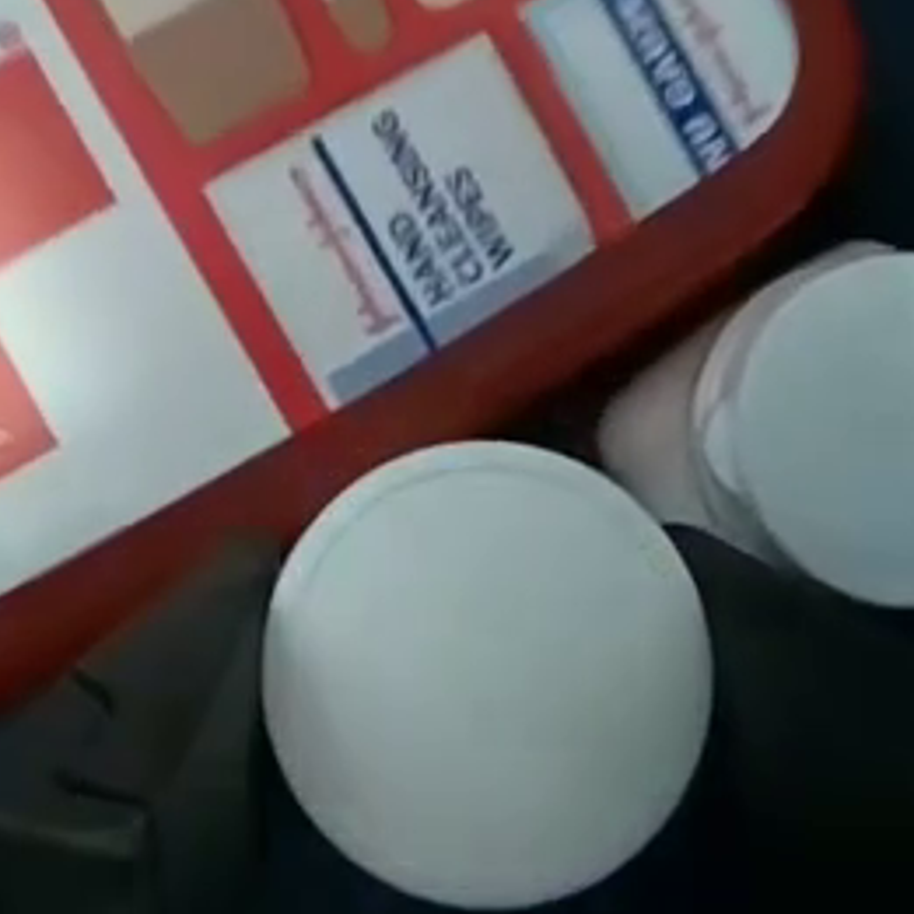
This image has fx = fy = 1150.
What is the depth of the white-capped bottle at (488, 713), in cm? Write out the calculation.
Real size ~ 3.8 cm
Endpoints: (488, 442), (488, 908)
Size in the image = 908 - 442 = 466 px
Distance = focal length * real size / size in the image = 1150 * 3.8 / 466 = 9.4 cm
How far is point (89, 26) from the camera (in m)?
0.117
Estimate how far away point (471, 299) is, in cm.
11.9
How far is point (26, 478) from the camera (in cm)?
11.4
